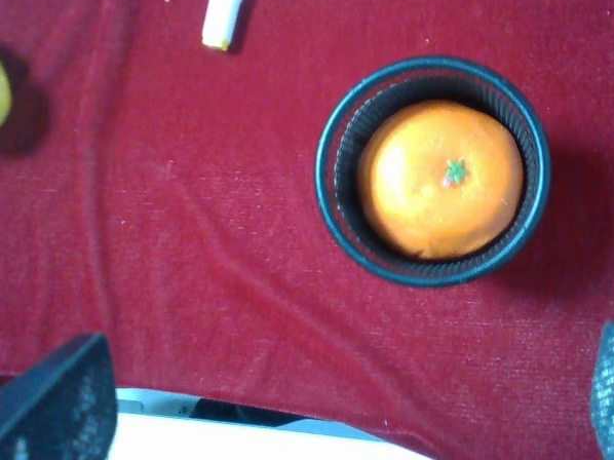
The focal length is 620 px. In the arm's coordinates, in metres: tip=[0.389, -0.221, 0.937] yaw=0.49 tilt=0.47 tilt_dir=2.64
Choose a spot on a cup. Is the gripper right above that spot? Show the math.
Cup: at (339, 187)
Spot straight below the gripper: (423, 294)
Error right in the image ≈ -0.037 m
Error up in the image ≈ 0.043 m
Image right, in the arm's axes = (cos(yaw), sin(yaw)) = (cos(0.49), sin(0.49)) = (0.882, 0.471)
Image up, in the arm's axes = (-sin(yaw), cos(yaw)) = (-0.471, 0.882)
Move = error right × image right + error up × image up = -0.037 × (0.882, 0.471) + 0.043 × (-0.471, 0.882) = (-0.053, 0.020) m
Goal = tip + move = (0.389, -0.221) + (-0.053, 0.020) = (0.336, -0.201) m
Length of the move = √((-0.053)² + 0.020²) = 0.057 m
Lined up (within 0.02 m)? 0.057 ≥ 0.02, so no
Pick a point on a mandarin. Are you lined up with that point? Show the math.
Mandarin: at (445, 177)
Spot straight below the gripper: (423, 294)
Error right in the image ≈ 0.007 m
Error up in the image ≈ 0.046 m
Image right, in the arm's axes = (cos(yaw), sin(yaw)) = (cos(0.49), sin(0.49)) = (0.882, 0.471)
Image up, in the arm's axes = (-sin(yaw), cos(yaw)) = (-0.471, 0.882)
Move = error right × image right + error up × image up = 0.007 × (0.882, 0.471) + 0.046 × (-0.471, 0.882) = (-0.015, 0.044) m
Goal = tip + move = (0.389, -0.221) + (-0.015, 0.044) = (0.374, -0.177) m
Length of the move = √((-0.015)² + 0.044²) = 0.046 m
Lined up (within 0.02 m)? 0.046 ≥ 0.02, so no
